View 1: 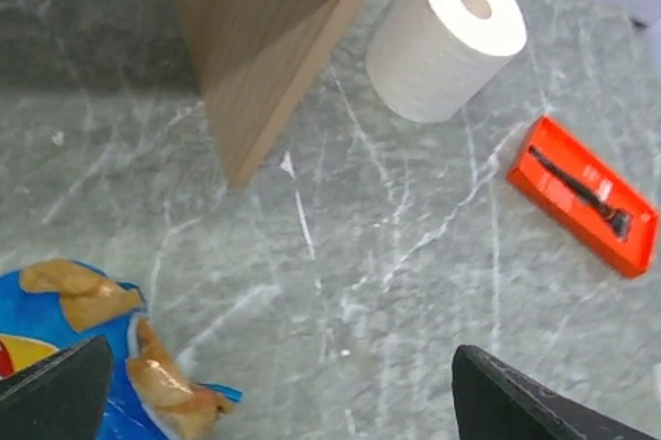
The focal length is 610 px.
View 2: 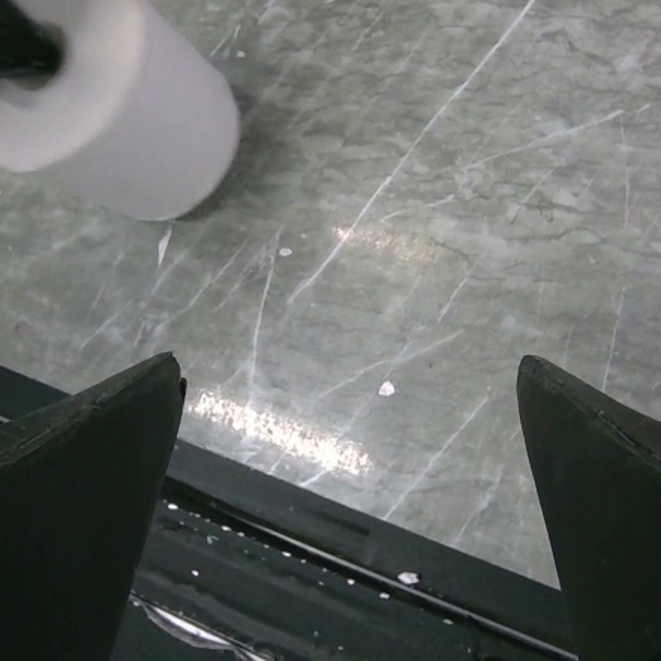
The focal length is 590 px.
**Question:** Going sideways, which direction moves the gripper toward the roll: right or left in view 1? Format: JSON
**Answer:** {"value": "right"}

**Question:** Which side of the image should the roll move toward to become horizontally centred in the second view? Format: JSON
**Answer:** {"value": "right"}

